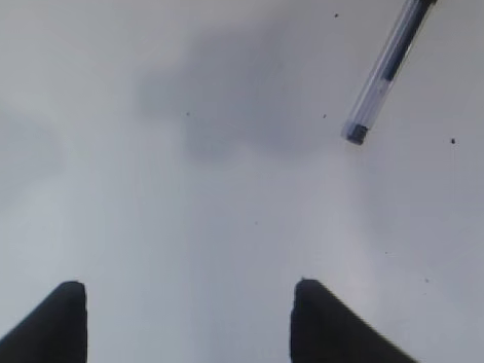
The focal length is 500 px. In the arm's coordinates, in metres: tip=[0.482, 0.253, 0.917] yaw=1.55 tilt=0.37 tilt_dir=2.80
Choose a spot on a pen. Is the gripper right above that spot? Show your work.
Pen: pixel (411, 25)
Spot straight below the gripper: (152, 239)
Gap right in the picture ≈ 0.136 m
Gap up in the picture ≈ 0.114 m
Picture right, in the arm's axes = (cos(yaw), sin(yaw)) = (cos(1.55), sin(1.55)) = (0.021, 1.000)
Picture up, in the arm's axes = (-sin(yaw), cos(yaw)) = (-1.000, 0.021)
Move = gap right · picture right + gap up · picture up = 0.136 · (0.021, 1.000) + 0.114 · (-1.000, 0.021) = (-0.111, 0.138) m
Target = tip + move = (0.482, 0.253) + (-0.111, 0.138) = (0.371, 0.391) m
Length of the move = √((-0.111)² + 0.138²) = 0.177 m
Lined up (within 0.02 m)? 0.177 ≥ 0.02, so no
